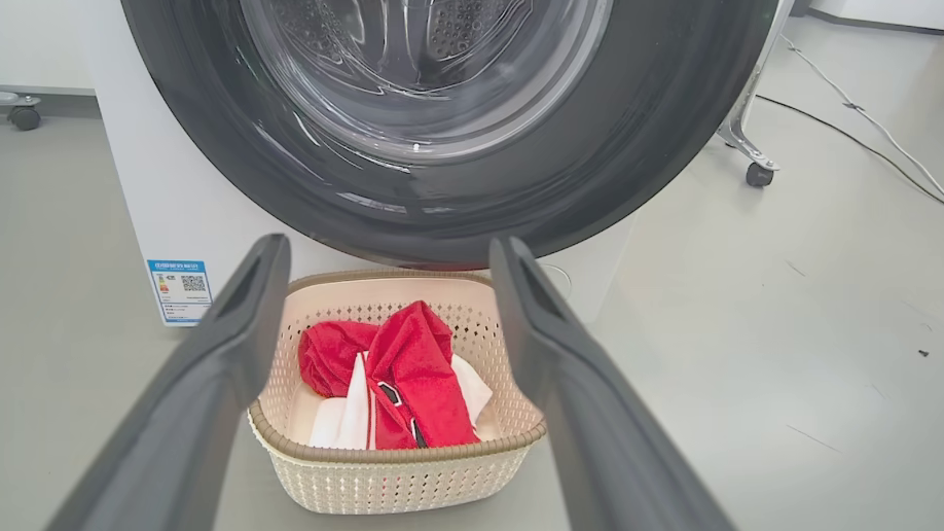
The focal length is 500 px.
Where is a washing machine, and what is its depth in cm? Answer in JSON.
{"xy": [424, 3], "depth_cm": 47.0}
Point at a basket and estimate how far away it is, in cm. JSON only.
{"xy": [341, 482], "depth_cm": 41.0}
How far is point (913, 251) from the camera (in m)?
0.94
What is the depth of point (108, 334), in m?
0.65
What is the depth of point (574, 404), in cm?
6.7
